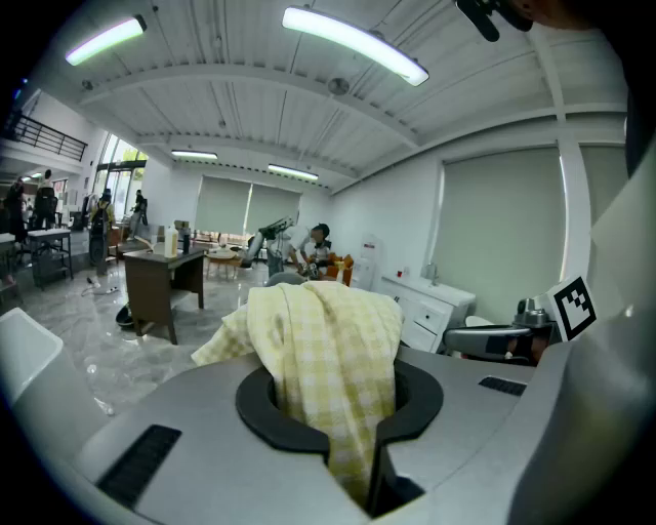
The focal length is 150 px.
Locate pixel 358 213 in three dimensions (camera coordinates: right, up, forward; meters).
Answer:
(0.616, 1.175, 3.565)

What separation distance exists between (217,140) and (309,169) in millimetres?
2278

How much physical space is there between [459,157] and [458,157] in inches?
0.56

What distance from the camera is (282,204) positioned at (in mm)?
4442

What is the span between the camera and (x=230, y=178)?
3.76 m

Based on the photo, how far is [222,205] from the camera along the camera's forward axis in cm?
380.6

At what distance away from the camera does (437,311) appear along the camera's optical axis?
47.99 inches

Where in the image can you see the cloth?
(331, 337)

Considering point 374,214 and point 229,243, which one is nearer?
point 374,214

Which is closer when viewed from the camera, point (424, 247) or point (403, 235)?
point (424, 247)

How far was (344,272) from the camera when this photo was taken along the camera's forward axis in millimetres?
3092

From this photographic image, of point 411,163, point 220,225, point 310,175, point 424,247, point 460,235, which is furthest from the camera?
point 220,225

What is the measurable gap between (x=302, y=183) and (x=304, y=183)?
0.220ft

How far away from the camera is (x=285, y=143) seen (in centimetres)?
259.9

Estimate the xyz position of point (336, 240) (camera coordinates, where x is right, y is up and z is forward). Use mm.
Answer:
(130, 665, 4495)

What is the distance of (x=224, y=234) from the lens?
13.194ft

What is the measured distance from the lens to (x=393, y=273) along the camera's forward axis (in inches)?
94.64

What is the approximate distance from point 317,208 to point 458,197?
4.10 metres
